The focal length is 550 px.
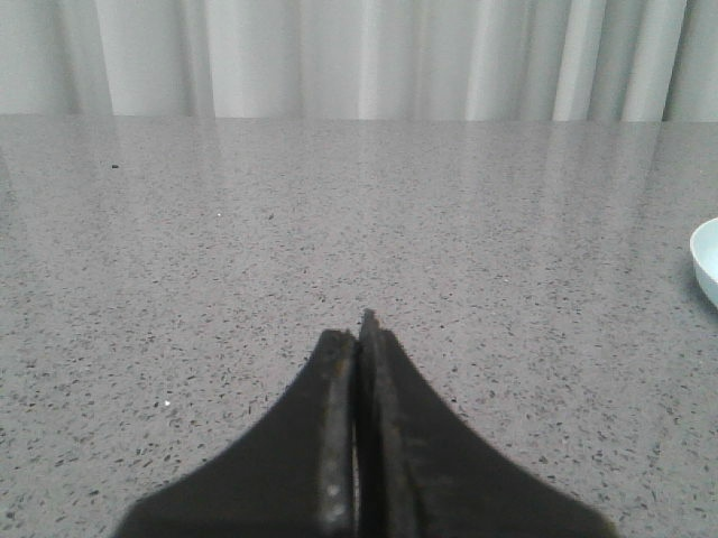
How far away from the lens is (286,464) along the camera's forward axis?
0.07 meters

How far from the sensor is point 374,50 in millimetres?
650

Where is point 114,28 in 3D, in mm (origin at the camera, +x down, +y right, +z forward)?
(-252, -286, 648)

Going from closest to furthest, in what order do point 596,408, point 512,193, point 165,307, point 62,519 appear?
point 62,519
point 596,408
point 165,307
point 512,193

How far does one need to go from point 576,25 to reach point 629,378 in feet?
1.72

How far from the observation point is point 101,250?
0.34m

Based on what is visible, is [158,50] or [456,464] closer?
[456,464]

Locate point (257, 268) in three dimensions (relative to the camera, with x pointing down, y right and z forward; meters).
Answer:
(0.014, -0.060, 0.323)

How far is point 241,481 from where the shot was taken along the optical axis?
0.06 m

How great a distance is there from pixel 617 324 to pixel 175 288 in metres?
0.23

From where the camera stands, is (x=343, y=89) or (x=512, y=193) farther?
(x=343, y=89)

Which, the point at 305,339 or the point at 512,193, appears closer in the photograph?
the point at 305,339

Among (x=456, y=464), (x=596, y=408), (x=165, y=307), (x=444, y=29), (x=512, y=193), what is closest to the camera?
(x=456, y=464)

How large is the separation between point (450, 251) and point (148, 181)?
0.27 meters

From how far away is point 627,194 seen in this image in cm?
44.2

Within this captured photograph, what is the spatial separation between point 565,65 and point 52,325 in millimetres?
611

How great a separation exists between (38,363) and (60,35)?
564 mm

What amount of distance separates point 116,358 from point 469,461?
0.704 feet

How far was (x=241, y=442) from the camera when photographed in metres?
0.07

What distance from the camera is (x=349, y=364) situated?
0.336 feet

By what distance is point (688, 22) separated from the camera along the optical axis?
643mm

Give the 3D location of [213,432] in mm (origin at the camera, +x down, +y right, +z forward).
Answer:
(70, -54, 206)

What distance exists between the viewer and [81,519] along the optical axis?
0.17 m
